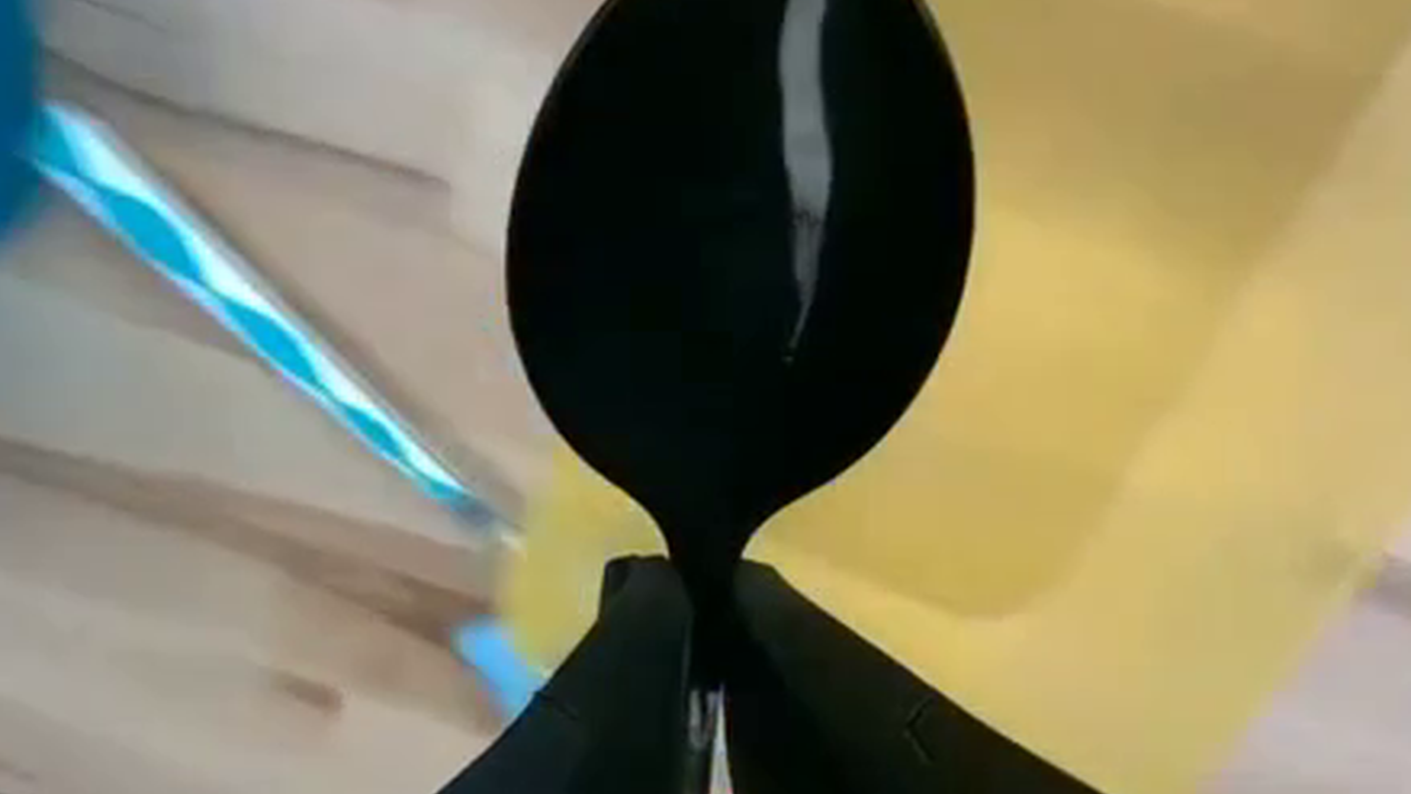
How wide is the glossy black spoon near (740, 223), so I know how far to open the claw (meters)? Round it.
Answer: 0.05
what depth is the glossy black spoon near (740, 223) at
I need it in meters. Round it.
Answer: 0.09
